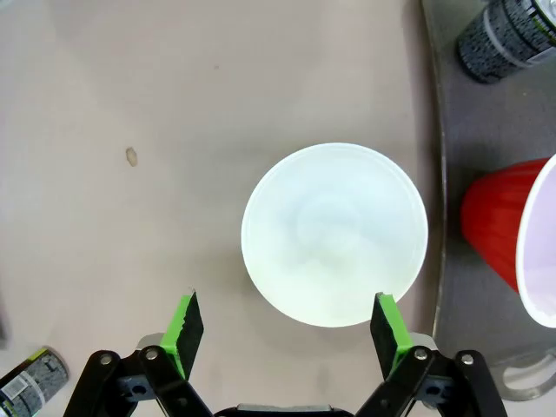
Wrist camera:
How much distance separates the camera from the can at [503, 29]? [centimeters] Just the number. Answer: 12.9
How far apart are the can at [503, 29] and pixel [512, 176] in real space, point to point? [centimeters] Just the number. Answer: 8.9
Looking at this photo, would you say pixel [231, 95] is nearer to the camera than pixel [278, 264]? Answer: no
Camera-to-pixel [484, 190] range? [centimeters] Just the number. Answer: 17.9
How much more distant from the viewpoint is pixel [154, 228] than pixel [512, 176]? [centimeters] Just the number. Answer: 9.4
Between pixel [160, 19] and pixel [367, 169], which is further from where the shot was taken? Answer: pixel [160, 19]
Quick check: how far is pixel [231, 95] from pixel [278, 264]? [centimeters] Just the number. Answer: 12.9
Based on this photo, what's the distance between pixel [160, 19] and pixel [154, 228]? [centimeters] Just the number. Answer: 17.6
